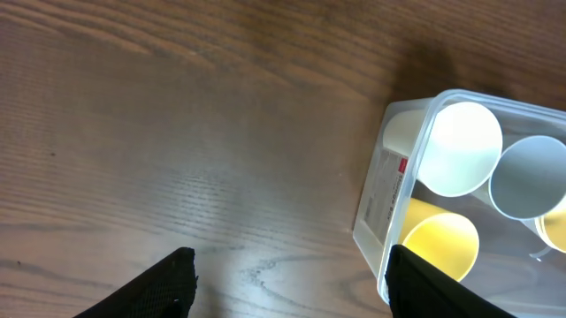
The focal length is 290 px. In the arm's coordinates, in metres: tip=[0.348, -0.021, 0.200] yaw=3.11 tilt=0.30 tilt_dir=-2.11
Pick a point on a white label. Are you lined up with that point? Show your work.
White label: at (392, 164)
Spot straight below the gripper: (253, 154)
Gap right in the image: about 0.122 m
Gap up in the image: about -0.002 m
Image right, in the arm's axes = (cos(yaw), sin(yaw)) = (cos(3.11), sin(3.11)) = (-1.000, 0.032)
Image up, in the arm's axes = (-sin(yaw), cos(yaw)) = (-0.032, -1.000)
Move = gap right * image right + gap up * image up = 0.122 * (-1.000, 0.032) + (-0.002) * (-0.032, -1.000) = (-0.122, 0.006) m
Target = tip + move = (0.348, -0.021) + (-0.122, 0.006) = (0.226, -0.015) m
Length of the move = sqrt((-0.122)^2 + 0.006^2) = 0.122 m
Lined up (within 0.02 m)? 0.122 >= 0.02, so no
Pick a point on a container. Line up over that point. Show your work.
Container: at (516, 276)
Spot straight below the gripper: (253, 154)
Gap right in the image: about 0.349 m
Gap up in the image: about -0.173 m
Image right, in the arm's axes = (cos(yaw), sin(yaw)) = (cos(3.11), sin(3.11)) = (-1.000, 0.032)
Image up, in the arm's axes = (-sin(yaw), cos(yaw)) = (-0.032, -1.000)
Move = gap right * image right + gap up * image up = 0.349 * (-1.000, 0.032) + (-0.173) * (-0.032, -1.000) = (-0.343, 0.184) m
Target = tip + move = (0.348, -0.021) + (-0.343, 0.184) = (0.005, 0.163) m
Length of the move = sqrt((-0.343)^2 + 0.184^2) = 0.389 m
Already lined up (within 0.02 m)? 0.389 >= 0.02, so no
